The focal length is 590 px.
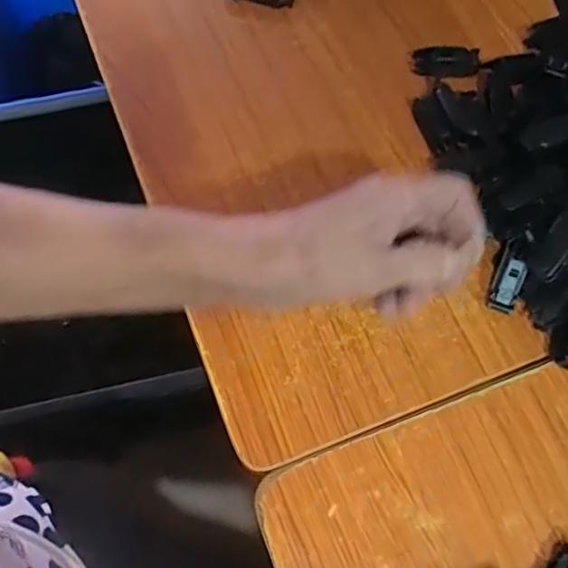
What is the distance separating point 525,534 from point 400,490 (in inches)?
2.86

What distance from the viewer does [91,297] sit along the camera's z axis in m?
0.301

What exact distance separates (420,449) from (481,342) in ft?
0.258

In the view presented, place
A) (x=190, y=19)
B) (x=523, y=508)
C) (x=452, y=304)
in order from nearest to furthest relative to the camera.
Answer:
(x=523, y=508) → (x=452, y=304) → (x=190, y=19)

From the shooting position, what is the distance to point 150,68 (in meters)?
0.460

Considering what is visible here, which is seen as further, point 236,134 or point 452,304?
point 236,134

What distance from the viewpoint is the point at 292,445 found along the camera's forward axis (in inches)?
13.70

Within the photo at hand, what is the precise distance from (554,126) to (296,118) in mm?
178

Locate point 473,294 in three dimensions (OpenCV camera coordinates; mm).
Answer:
(123, 7, 382)

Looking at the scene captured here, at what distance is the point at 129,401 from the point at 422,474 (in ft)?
1.350

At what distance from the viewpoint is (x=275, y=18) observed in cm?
47.1

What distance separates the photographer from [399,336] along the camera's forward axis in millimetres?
373

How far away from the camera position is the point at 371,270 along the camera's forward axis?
10.75 inches

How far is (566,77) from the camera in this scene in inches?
16.38

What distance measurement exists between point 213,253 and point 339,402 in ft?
0.458

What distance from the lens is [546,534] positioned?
1.081ft

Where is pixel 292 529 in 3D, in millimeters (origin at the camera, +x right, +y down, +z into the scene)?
(5, 137, 329)

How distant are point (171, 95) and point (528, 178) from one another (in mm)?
263

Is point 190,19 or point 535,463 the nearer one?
point 535,463

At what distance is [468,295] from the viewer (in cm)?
38.1

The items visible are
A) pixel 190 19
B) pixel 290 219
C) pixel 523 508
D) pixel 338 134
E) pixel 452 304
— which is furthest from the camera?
pixel 190 19

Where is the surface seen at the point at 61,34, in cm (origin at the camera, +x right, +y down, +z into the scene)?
(-40.4, -45.4, 107.5)

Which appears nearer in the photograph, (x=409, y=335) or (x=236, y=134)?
(x=409, y=335)
